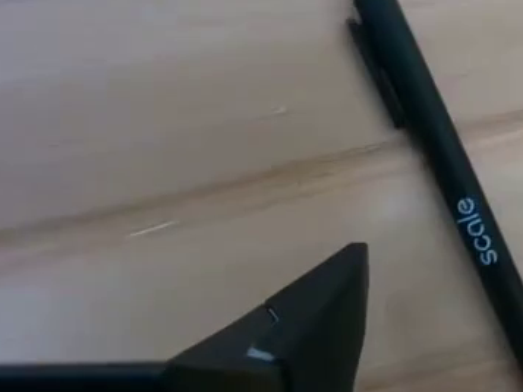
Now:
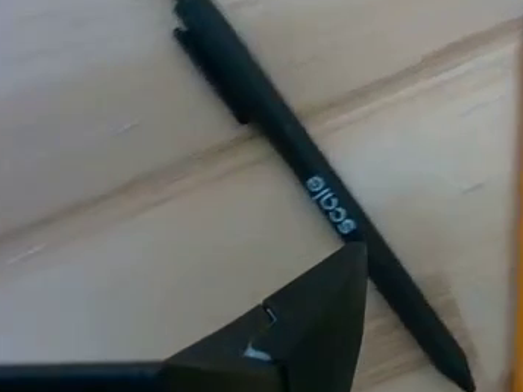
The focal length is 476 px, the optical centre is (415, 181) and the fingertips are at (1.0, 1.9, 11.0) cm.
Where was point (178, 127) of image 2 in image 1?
[332, 121]
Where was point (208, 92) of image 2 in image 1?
[369, 89]
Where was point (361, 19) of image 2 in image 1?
out of view
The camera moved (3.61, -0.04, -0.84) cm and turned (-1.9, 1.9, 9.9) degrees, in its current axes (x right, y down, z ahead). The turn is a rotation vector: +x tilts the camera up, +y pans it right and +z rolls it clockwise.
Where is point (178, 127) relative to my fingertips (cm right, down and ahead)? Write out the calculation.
In image 1: (332, 121)
Lens distortion: small
Corrected for the turn = (332, 121) rotated by (1.9, -1.9, -9.9) degrees = (305, 121)
Shift in x = 305 - 178 = 127 px
Pixels from centre = 305 - 415 = -110 px
Depth = (focal length × move right - pixels from centre × move ahead) / shift = (476 × 3.61 - (-110) × (-0.84)) / 127 = (1718.36 - 92.4) / 127 = 1625.96 / 127 = 12.8 cm
Right of the camera = (x - centre x) × depth / focal length = (178 - 415) × 12.8 / 476 = -6.4 cm
Down from the camera = (y - centre y) × depth / focal length = (127 - 181) × 12.8 / 476 = -1.5 cm
From the fingertips = (right, down, depth) - fingertips = (-6.4, -1.5, 12.8) - (1.0, 1.9, 11.0) = (-7.4, -3.4, 1.8) cm
If I closed now, would that point be between the fingertips? no
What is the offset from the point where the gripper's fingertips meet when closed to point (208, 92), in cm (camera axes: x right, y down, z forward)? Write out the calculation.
In image 1: (369, 89)
Lens distortion: small
Corrected for the turn = (369, 89) rotated by (1.9, -1.9, -9.9) degrees = (336, 83)
Shift in x = 336 - 208 = 128 px
Pixels from centre = 336 - 415 = -79 px
Depth = (focal length × move right - pixels from centre × move ahead) / shift = (476 × 3.61 - (-79) × (-0.84)) / 128 = (1718.36 - 66.36) / 128 = 1652 / 128 = 12.9 cm
Right of the camera = (x - centre x) × depth / focal length = (208 - 415) × 12.9 / 476 = -5.6 cm
Down from the camera = (y - centre y) × depth / focal length = (92 - 181) × 12.9 / 476 = -2.4 cm
From the fingertips = (right, down, depth) - fingertips = (-5.6, -2.4, 12.9) - (1.0, 1.9, 11.0) = (-6.6, -4.3, 1.9) cm
If I closed now, would that point be between the fingertips? no
